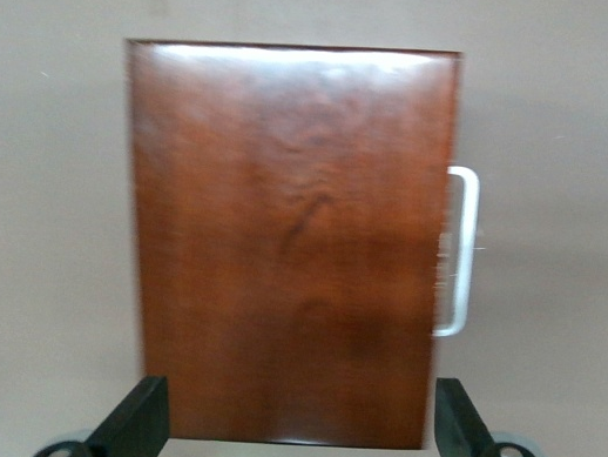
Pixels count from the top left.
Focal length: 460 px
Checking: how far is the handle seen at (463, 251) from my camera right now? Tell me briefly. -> The camera is separated from the handle seen at (463, 251) by 57 cm.
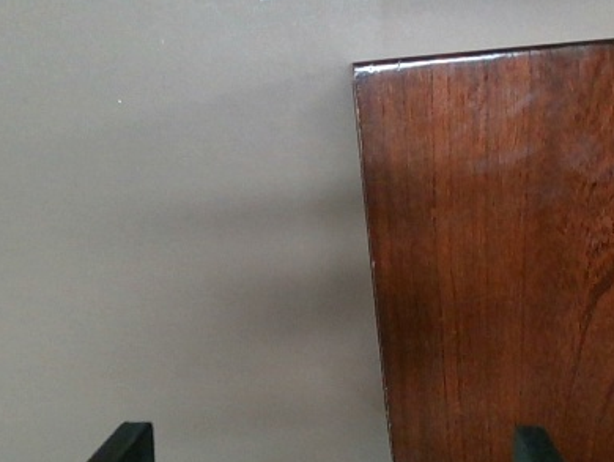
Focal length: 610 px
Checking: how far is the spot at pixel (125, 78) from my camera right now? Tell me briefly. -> The camera is separated from the spot at pixel (125, 78) by 54 cm.
